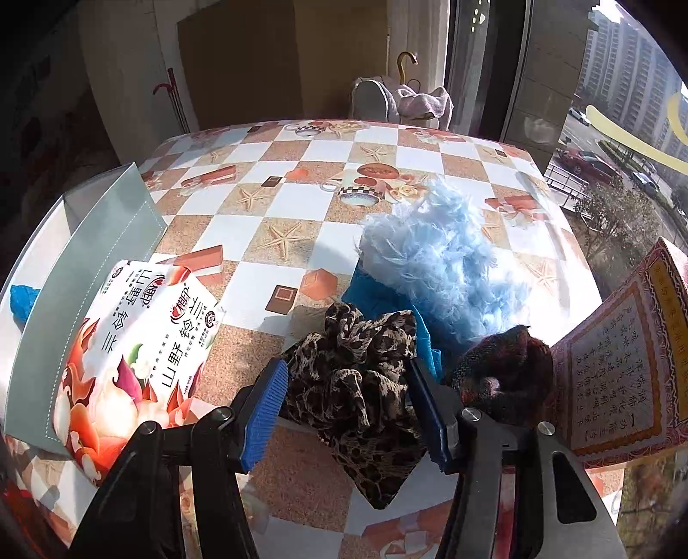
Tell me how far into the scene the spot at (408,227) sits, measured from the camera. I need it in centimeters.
12.1 cm
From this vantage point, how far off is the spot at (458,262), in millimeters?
128 mm
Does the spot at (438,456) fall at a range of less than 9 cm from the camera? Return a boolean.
true
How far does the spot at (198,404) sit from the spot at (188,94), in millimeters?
1330 mm
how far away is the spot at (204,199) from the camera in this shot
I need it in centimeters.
29.2 cm
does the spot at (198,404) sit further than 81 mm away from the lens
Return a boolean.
true
